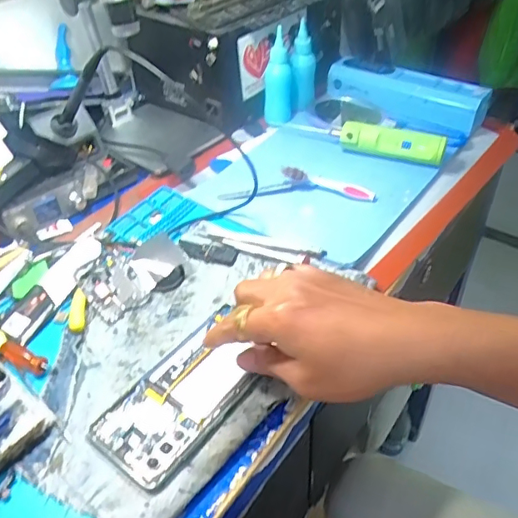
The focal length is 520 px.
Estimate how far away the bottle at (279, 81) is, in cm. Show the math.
Edges: (278, 24), (278, 125)
True size ≈ 12.8 cm
Size in pixels = 125 − 24 = 101 px
Depth = focal length × true size / size in pixels = 520 × 12.8 / 101 = 65.9 cm
